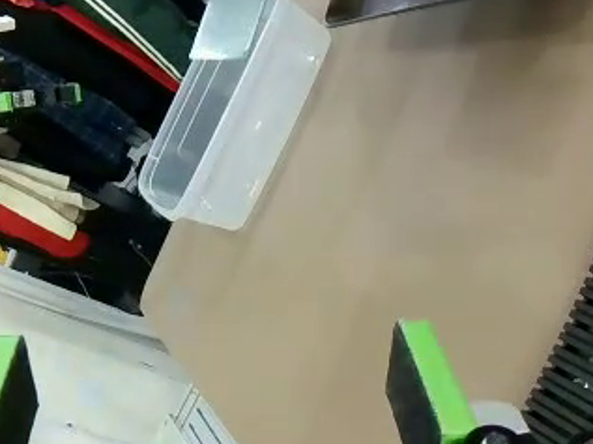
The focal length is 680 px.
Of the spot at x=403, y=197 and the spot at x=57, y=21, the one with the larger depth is the spot at x=57, y=21.
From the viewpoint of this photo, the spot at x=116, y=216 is 2.19 meters away.
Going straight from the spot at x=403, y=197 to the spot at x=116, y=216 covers 1.71 meters.
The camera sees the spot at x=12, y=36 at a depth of 1.75 meters.
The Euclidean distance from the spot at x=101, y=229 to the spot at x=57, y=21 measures 0.72 meters.
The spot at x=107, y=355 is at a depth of 2.02 meters.
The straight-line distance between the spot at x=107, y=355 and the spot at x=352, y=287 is 1.56 meters.
